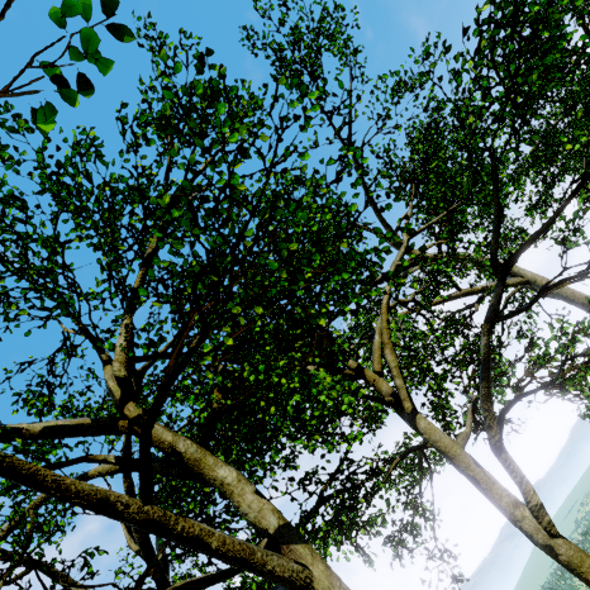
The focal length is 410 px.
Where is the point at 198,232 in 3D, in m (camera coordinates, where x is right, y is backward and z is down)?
(-1.20, -5.28, -0.77)

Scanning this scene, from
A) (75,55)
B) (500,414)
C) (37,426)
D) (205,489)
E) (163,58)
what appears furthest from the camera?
(205,489)

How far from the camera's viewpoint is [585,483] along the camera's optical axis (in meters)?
69.0

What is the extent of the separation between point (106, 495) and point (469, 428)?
25.0 feet

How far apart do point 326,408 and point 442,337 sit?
815cm

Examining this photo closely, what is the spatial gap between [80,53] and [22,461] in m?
4.16

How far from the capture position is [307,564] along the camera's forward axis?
5504 millimetres

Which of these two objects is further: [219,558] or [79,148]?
[79,148]

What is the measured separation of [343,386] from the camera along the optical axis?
8.39m

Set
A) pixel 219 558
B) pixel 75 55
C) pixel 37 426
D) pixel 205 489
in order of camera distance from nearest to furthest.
pixel 75 55
pixel 219 558
pixel 37 426
pixel 205 489

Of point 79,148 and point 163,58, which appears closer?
point 163,58

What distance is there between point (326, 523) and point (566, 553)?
566 centimetres

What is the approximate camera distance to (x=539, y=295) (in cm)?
675

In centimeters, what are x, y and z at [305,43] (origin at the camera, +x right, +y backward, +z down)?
(79, -2570, -1522)

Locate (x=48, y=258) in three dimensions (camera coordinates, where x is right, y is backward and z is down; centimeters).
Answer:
(-502, -875, -70)

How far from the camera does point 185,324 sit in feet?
19.0

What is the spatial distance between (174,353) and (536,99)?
121 ft

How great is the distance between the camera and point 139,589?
555 centimetres

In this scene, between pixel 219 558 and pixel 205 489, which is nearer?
pixel 219 558

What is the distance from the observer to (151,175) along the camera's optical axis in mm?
9373

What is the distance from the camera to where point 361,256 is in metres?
6.16

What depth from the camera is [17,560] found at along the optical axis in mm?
8294

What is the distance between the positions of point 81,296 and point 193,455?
127 inches
